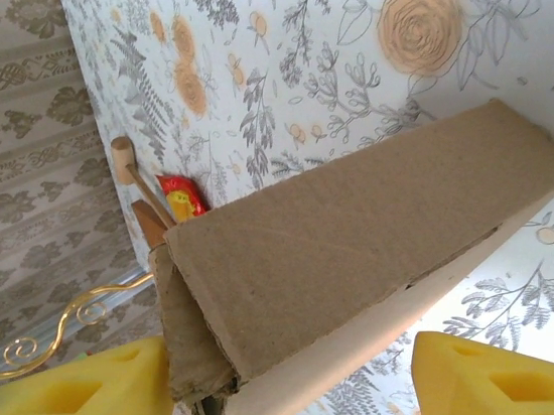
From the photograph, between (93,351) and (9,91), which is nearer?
(9,91)

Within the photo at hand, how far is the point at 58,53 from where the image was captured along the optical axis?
0.526 m

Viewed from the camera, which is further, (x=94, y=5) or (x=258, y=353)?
(x=94, y=5)

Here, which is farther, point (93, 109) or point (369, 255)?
point (93, 109)

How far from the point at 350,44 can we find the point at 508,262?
12.9cm

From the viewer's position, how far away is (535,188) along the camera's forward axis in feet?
0.414

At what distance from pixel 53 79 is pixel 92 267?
450mm

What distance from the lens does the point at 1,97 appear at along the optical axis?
1.687 ft

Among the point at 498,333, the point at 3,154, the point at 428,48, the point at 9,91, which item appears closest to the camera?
the point at 428,48

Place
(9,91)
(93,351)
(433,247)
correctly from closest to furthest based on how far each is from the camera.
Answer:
1. (433,247)
2. (9,91)
3. (93,351)

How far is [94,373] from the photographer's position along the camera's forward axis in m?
0.073

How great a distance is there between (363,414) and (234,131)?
0.303 metres

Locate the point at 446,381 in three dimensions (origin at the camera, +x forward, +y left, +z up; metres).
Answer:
(0.075, -0.033, -0.034)

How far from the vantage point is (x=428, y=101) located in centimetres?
17.3

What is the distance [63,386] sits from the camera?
7.2cm

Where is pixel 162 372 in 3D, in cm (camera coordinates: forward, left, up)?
(8.5, 2.4, -3.5)

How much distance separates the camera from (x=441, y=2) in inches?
5.84

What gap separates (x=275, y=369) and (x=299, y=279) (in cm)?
2.0

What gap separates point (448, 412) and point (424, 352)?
1.3 centimetres

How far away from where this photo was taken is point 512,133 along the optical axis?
0.139 m

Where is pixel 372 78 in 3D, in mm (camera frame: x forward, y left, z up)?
(190, -47, 63)

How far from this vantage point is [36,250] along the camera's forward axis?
0.723 meters

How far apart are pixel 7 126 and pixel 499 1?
60.6cm
